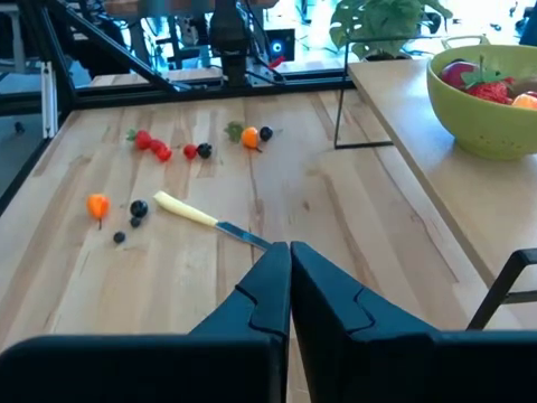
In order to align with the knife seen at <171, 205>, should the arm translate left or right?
Left
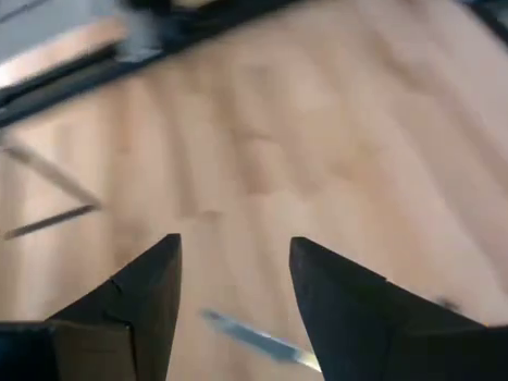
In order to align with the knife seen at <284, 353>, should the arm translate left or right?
Right
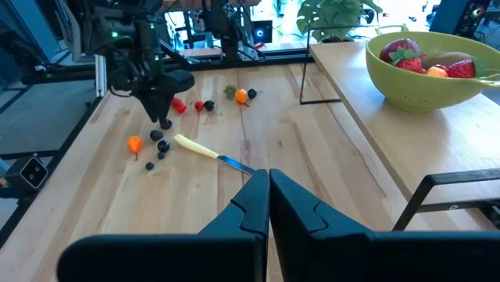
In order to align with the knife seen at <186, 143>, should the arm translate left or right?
Left
